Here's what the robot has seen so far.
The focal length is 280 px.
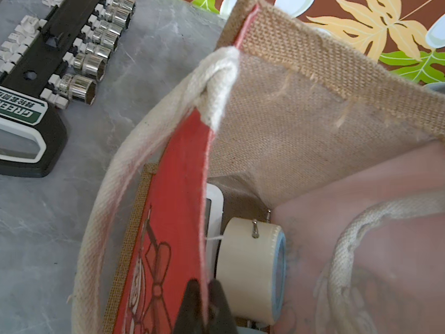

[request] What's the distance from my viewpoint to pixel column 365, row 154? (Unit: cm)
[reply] Approximately 22.8 cm
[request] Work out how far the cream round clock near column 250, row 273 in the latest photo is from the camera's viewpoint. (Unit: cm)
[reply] Approximately 24.8 cm
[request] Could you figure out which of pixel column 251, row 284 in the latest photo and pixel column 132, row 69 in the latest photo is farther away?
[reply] Pixel column 132, row 69 in the latest photo
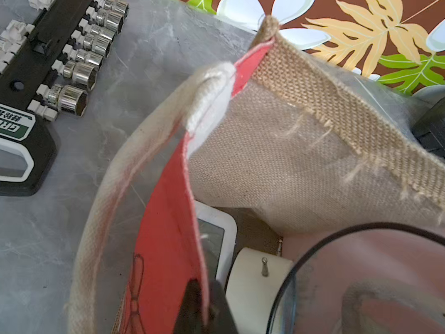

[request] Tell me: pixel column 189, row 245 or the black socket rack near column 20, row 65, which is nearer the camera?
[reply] Pixel column 189, row 245
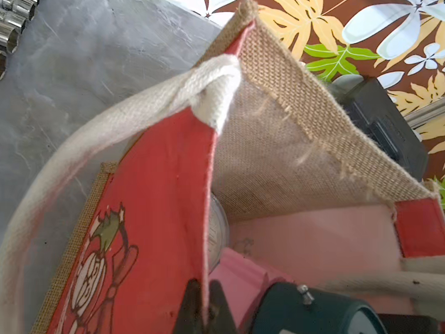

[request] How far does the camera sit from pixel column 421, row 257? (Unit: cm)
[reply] Approximately 21.7 cm
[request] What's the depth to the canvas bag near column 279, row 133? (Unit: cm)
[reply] Approximately 19.1 cm
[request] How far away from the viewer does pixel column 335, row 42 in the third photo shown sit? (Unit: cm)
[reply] Approximately 63.0 cm
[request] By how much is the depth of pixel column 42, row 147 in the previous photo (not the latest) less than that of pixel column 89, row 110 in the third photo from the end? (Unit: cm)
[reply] 5.2 cm
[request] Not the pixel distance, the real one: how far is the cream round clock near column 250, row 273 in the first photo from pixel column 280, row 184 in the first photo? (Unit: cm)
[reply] Approximately 8.5 cm
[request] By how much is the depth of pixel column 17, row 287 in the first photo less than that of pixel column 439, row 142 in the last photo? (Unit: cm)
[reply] 61.8 cm
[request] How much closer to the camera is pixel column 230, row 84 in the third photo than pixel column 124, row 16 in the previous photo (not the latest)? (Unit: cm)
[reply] 27.2 cm
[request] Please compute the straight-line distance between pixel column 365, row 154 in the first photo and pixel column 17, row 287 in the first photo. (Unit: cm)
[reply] Approximately 31.2 cm
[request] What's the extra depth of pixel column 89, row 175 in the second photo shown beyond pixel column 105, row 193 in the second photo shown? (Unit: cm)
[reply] Approximately 16.8 cm
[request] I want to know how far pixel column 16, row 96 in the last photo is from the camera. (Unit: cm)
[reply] Approximately 28.4 cm
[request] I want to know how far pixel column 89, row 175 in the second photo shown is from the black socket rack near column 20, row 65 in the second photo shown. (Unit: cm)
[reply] Approximately 14.1 cm
